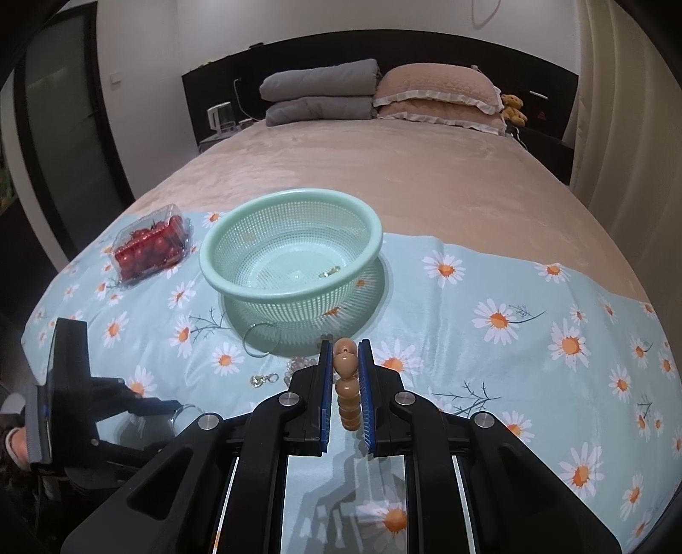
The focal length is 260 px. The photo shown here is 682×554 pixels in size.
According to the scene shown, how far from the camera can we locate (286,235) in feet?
1.272

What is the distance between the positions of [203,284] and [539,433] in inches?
17.44

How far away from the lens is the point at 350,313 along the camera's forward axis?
29.4 cm

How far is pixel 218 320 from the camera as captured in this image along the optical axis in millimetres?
297

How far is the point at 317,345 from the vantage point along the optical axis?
0.889 ft

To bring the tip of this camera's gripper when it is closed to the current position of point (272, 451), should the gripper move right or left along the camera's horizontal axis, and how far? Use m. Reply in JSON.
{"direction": "left", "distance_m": 0.017}

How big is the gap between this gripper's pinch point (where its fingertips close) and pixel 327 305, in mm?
140

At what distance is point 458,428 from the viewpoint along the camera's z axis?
63 mm

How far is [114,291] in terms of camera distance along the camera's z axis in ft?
1.149

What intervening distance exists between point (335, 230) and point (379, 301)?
130 millimetres

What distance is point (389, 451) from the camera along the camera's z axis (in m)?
0.061

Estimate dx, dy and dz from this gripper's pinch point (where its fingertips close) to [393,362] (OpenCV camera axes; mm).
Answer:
(53, 42, 123)

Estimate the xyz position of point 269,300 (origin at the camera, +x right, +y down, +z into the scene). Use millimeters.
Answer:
(-59, 14, 216)

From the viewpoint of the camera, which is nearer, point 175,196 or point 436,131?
point 175,196

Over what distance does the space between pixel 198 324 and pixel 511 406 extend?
36.1 cm

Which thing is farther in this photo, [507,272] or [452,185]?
[452,185]

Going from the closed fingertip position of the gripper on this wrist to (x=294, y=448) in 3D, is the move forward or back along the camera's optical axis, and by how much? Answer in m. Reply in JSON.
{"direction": "back", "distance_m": 0.068}

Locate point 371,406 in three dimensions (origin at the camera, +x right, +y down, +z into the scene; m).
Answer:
(0.009, 0.037, 0.072)

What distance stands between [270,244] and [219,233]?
0.303ft

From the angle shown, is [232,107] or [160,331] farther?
[232,107]

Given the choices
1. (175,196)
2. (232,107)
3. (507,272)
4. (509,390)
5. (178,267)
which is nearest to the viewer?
(509,390)

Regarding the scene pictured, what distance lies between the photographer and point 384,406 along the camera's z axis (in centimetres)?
7.3

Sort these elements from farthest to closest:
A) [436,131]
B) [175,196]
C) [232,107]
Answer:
[232,107] > [436,131] > [175,196]

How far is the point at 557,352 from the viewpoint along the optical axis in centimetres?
21.1

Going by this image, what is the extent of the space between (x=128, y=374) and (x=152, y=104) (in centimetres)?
221.8

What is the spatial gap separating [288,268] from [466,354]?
24.7cm

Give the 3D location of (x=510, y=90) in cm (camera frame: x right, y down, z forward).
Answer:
(106.7, -121.3, 104.1)
